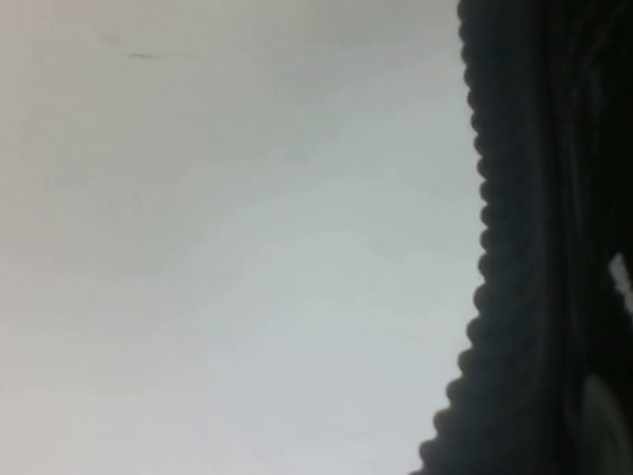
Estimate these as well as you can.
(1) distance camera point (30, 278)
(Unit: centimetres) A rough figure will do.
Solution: approx. 30 centimeters
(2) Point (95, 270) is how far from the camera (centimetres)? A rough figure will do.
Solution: approx. 30 centimeters
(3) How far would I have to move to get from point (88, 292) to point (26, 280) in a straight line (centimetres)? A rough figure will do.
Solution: approx. 2 centimeters
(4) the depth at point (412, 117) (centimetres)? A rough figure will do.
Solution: approx. 31 centimeters
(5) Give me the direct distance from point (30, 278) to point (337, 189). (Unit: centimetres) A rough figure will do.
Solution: approx. 12 centimeters
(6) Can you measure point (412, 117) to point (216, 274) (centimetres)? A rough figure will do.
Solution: approx. 9 centimeters
